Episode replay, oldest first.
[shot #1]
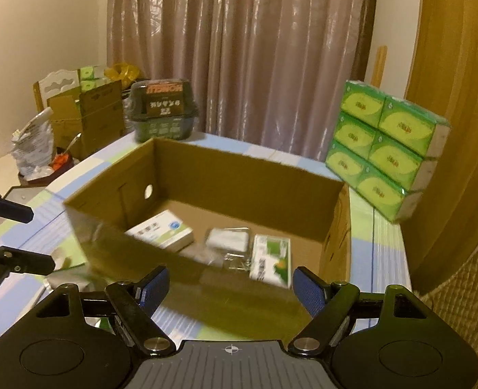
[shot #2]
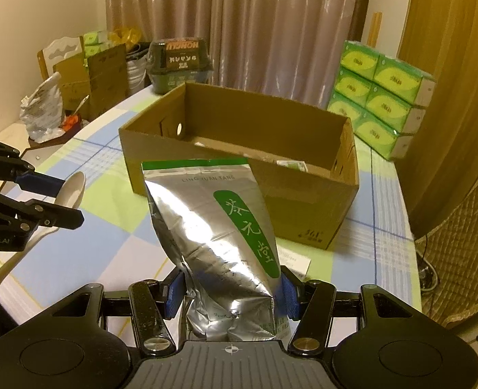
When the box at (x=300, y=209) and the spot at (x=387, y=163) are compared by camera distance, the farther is the spot at (x=387, y=163).
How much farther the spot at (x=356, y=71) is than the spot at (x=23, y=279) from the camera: 321 millimeters.
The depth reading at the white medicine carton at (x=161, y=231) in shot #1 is 381 millimeters.
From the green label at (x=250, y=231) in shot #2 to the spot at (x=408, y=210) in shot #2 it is 1006 millimeters.
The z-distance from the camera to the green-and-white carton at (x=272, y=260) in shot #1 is 349 millimeters.
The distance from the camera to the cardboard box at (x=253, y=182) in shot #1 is 407 millimeters.
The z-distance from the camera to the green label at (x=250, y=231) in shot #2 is 113 millimeters.
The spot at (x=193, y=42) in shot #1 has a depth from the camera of 1418 millimeters.
